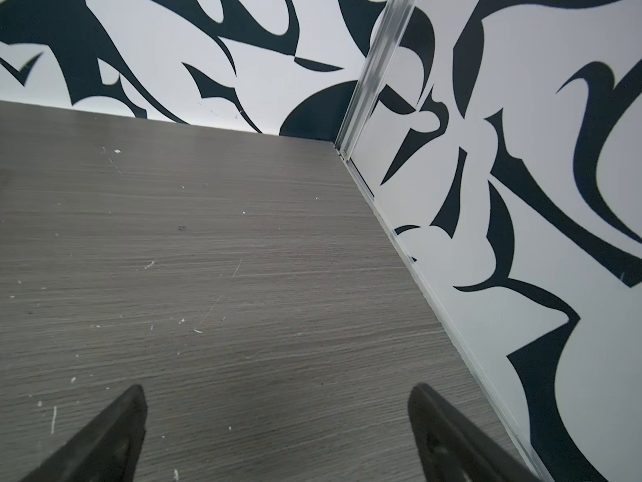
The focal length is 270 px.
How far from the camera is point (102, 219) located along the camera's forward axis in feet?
0.904

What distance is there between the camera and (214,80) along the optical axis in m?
0.474

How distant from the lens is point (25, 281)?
0.678 ft

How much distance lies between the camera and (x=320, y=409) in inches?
9.20

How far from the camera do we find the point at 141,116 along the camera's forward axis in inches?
18.24

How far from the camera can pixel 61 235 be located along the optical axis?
246mm

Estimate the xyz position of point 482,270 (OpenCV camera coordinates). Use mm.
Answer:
(200, 36, 376)

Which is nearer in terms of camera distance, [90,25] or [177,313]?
[177,313]

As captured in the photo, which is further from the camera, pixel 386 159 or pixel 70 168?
pixel 386 159

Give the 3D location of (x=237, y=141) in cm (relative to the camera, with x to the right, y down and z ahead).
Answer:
(-15.7, -17.1, 47.9)

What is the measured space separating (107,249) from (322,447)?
0.273 m

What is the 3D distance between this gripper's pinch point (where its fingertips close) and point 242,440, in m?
0.147

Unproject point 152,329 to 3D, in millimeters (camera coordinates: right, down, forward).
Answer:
(-153, 75, 223)

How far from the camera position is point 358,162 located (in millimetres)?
622

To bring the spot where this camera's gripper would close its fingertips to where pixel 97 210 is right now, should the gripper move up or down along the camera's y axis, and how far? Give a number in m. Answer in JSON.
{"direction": "up", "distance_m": 0.085}

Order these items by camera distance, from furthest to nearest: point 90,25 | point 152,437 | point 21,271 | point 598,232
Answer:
point 90,25
point 598,232
point 21,271
point 152,437

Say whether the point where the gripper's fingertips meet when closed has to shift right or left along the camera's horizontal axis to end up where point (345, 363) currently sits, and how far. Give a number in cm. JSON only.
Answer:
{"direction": "right", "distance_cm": 3.8}

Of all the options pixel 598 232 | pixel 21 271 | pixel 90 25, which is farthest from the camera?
pixel 90 25

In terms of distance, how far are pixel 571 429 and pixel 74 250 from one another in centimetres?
52.2

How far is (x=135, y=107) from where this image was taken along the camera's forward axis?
1.478ft

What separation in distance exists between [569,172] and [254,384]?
0.355m

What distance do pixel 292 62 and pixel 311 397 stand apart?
519 millimetres

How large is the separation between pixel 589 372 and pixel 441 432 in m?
0.303

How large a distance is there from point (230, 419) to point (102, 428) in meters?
0.163

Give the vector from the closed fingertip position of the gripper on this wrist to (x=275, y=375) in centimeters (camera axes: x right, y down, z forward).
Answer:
(-2.6, 6.2, 14.5)

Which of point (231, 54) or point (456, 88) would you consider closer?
point (456, 88)

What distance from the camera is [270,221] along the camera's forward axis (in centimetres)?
36.7
